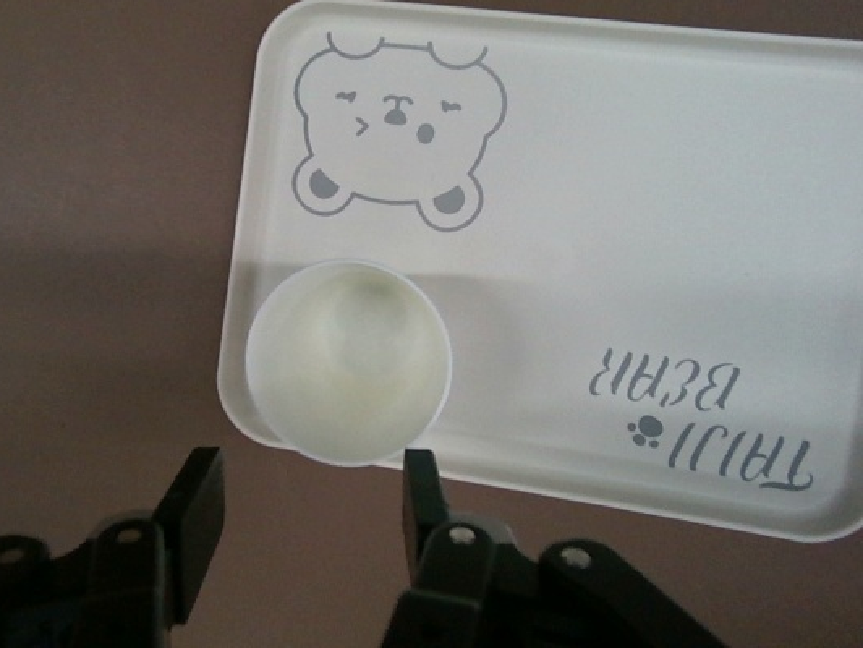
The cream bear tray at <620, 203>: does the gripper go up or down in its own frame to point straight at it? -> up
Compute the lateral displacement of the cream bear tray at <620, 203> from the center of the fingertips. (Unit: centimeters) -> right by 13.8 cm
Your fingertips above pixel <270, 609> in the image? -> yes
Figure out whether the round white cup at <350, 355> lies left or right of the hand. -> right
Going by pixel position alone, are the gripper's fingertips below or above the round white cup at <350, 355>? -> below
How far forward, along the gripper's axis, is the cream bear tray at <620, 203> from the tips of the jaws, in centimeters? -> roughly 13.8 cm
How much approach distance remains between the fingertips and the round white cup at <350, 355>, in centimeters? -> roughly 15.1 cm
